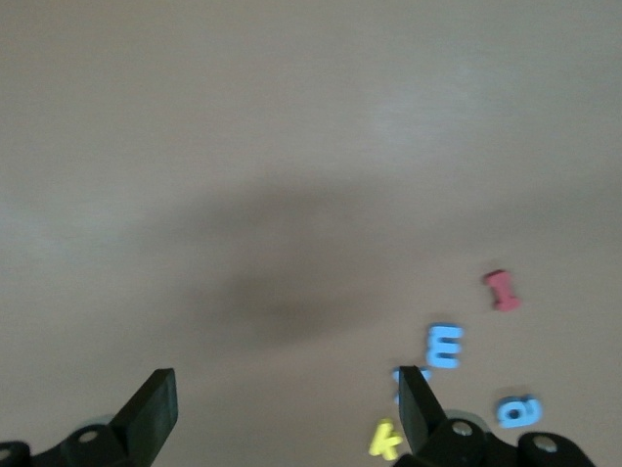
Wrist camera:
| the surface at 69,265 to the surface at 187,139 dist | 15.9 centimetres |
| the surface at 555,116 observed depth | 27.6 centimetres |
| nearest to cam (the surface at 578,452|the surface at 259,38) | The surface at 578,452 |
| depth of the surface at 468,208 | 29.4 centimetres |
